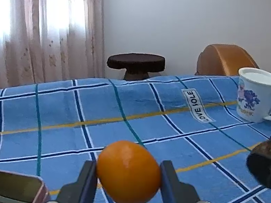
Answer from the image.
The blue checked tablecloth at (51, 126) has a depth from the camera of 36 centimeters.
The width of the orange at (129, 173) is 3 centimeters.
Comparing the orange at (129, 173) with the white mug at (257, 95), the nearer to the camera is the orange.
